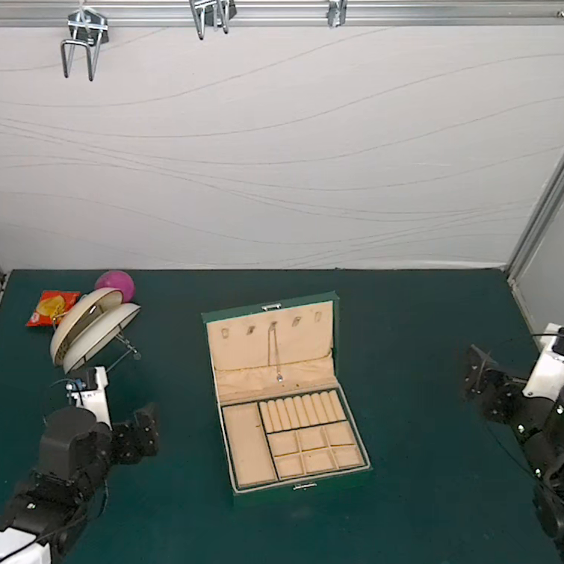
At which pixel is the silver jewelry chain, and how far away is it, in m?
(280, 380), 0.965 m
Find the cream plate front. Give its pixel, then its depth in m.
(118, 321), 0.914 m
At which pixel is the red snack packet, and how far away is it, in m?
(51, 306), 1.148 m
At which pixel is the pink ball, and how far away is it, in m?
(119, 280), 1.145 m
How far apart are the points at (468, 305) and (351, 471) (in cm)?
54.5
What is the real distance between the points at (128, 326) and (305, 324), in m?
0.352
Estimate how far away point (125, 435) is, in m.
0.738
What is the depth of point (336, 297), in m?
0.914
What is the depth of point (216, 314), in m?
0.894
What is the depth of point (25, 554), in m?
0.554
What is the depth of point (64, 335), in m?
0.914
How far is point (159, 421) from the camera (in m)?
0.809
